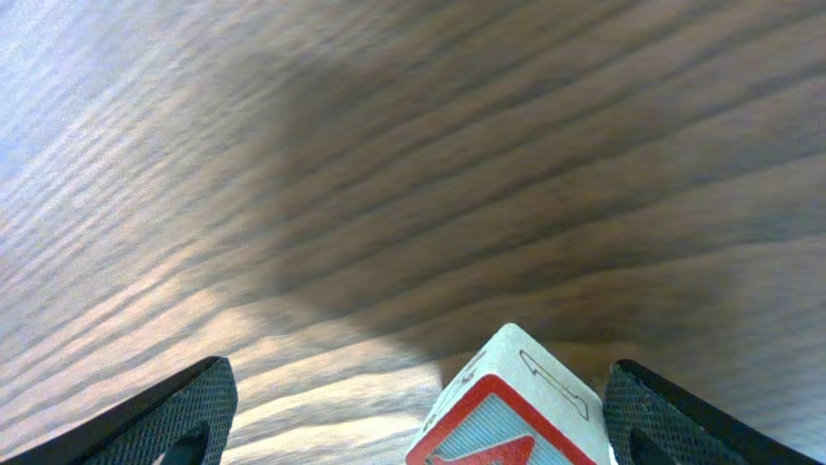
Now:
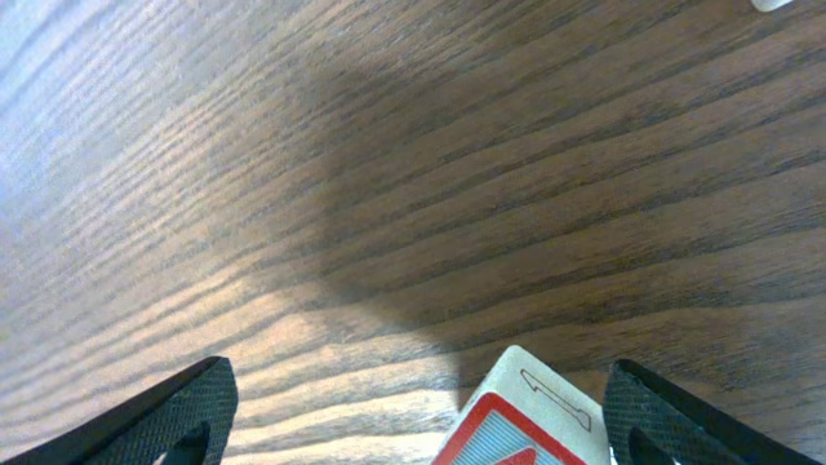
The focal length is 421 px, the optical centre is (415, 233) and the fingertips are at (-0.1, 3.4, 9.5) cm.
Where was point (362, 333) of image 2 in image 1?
[299, 322]
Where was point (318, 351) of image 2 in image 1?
[257, 345]
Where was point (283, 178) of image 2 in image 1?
[207, 169]
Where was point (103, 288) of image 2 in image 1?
[34, 299]
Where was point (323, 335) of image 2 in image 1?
[260, 327]
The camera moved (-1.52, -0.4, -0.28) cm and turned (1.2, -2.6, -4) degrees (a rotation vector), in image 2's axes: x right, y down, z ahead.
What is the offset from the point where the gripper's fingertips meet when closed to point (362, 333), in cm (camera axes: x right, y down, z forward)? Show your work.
Same point in image 1: (299, 322)
Lens distortion: small
With the camera's turn undone = (299, 322) rotated by (-1.2, 2.6, 4) degrees = (313, 323)
Shift in x = 313 - 362 = -49 px
Pixels from centre = 313 - 415 = -102 px
Depth = (focal length · move right - pixels from centre · move ahead) / shift = (421 · (-1.52) - (-102) · (-0.28)) / (-49) = (-639.92 - 28.56) / (-49) = -668.48 / (-49) = 13.6 cm
Right of the camera = (x - centre x) · depth / focal length = (362 - 415) · 13.6 / 421 = -1.7 cm
Down from the camera = (y - centre y) · depth / focal length = (333 - 233) · 13.6 / 421 = 3.2 cm
From the fingertips = (right, down, depth) - fingertips = (-1.7, 3.2, 13.6) - (-0.1, 3.4, 9.5) = (-1.6, -0.2, 4.1) cm
Between the fingers? no
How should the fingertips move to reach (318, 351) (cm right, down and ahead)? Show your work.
Same point in image 1: (257, 345)
Lens distortion: small
With the camera's turn undone = (257, 345) rotated by (-1.2, 2.6, 4) degrees = (270, 342)
Shift in x = 270 - 318 = -48 px
Pixels from centre = 270 - 415 = -145 px
Depth = (focal length · move right - pixels from centre · move ahead) / shift = (421 · (-1.52) - (-145) · (-0.28)) / (-48) = (-639.92 - 40.6) / (-48) = -680.52 / (-48) = 14.2 cm
Right of the camera = (x - centre x) · depth / focal length = (318 - 415) · 14.2 / 421 = -3.3 cm
Down from the camera = (y - centre y) · depth / focal length = (351 - 233) · 14.2 / 421 = 4.0 cm
From the fingertips = (right, down, depth) - fingertips = (-3.3, 4.0, 14.2) - (-0.1, 3.4, 9.5) = (-3.2, 0.6, 4.7) cm
Between the fingers? no
